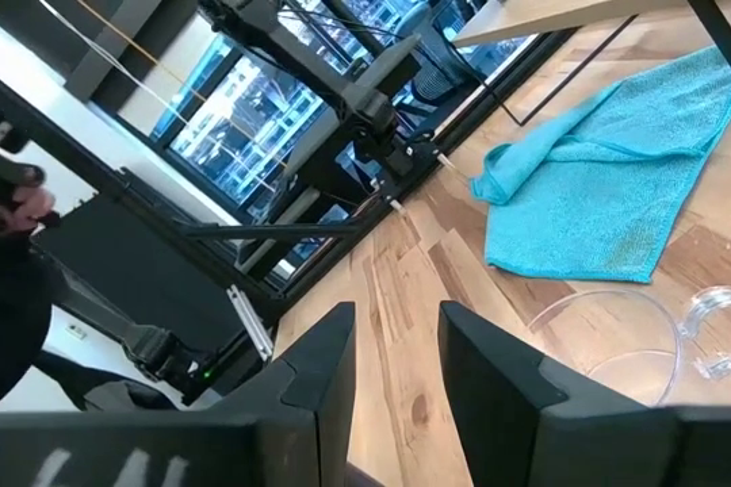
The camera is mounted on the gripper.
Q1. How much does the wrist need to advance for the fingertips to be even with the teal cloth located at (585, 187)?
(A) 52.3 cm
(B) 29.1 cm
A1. B

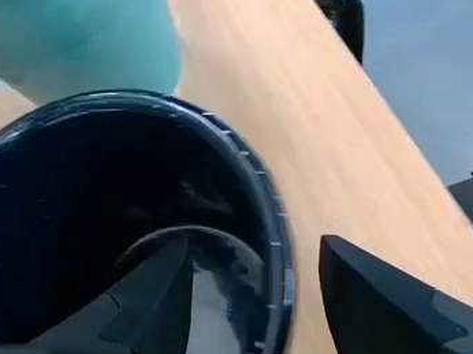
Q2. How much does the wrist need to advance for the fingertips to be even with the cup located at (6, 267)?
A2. 1.7 cm.

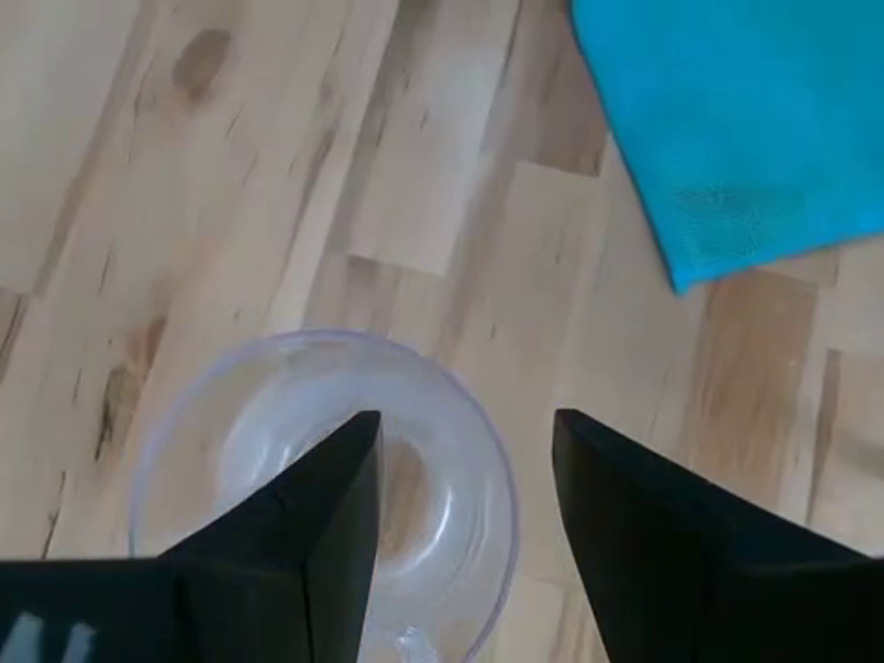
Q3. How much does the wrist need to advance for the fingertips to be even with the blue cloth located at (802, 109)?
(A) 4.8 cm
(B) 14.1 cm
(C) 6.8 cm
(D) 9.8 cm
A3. B

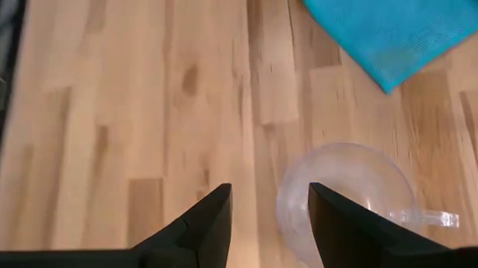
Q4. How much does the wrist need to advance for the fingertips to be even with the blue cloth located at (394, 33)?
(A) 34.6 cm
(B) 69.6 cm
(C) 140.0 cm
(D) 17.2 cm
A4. D

